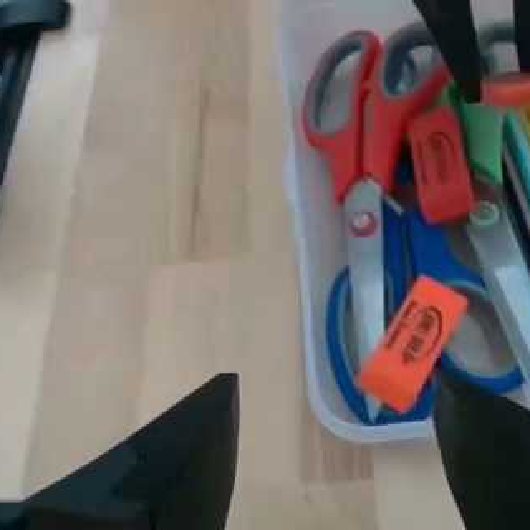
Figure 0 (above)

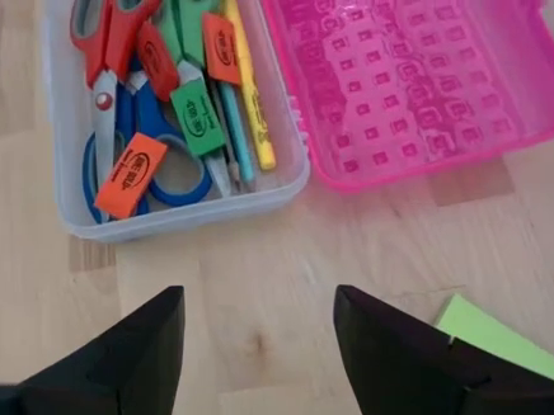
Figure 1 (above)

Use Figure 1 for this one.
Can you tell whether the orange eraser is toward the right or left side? Left.
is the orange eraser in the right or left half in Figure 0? Right.
